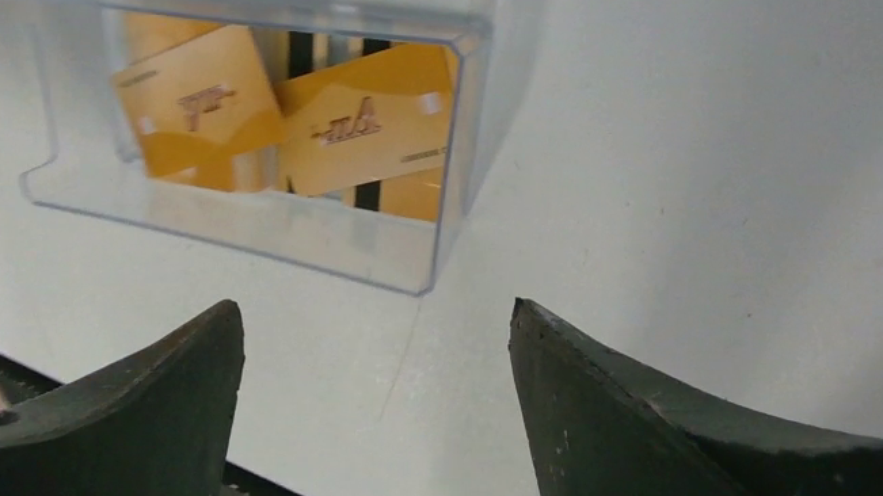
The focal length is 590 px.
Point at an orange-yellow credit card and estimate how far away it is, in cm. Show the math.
Position in the image: (366, 110)
Edges: (289, 136), (452, 99)
Size in pixels = √((452 - 289)² + (136 - 99)²) = 167 px
Real size ≈ 7.7 cm
Distance from the camera = focal length · real size / size in pixels = 590 · 7.7 / 167 = 27.2 cm
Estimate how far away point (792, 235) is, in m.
0.228
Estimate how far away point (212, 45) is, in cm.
25.7
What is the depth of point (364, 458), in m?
0.357
